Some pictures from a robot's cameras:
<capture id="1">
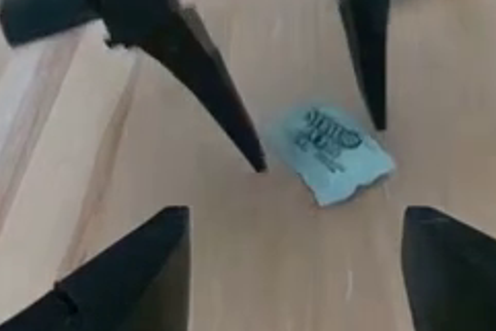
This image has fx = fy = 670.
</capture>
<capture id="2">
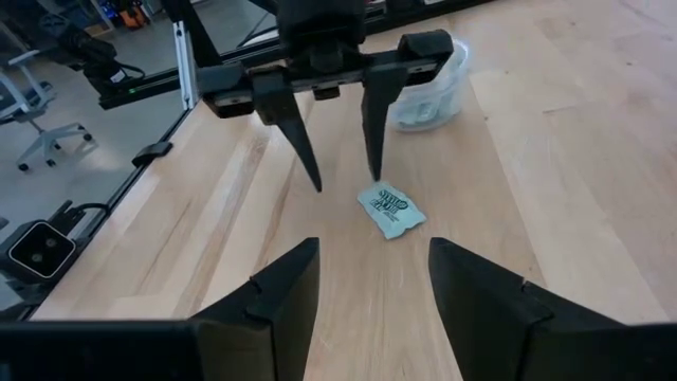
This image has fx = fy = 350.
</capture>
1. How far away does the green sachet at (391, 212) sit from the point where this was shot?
about 271 mm
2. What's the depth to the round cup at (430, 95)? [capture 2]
about 308 mm
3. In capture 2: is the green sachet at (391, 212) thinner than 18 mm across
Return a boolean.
false
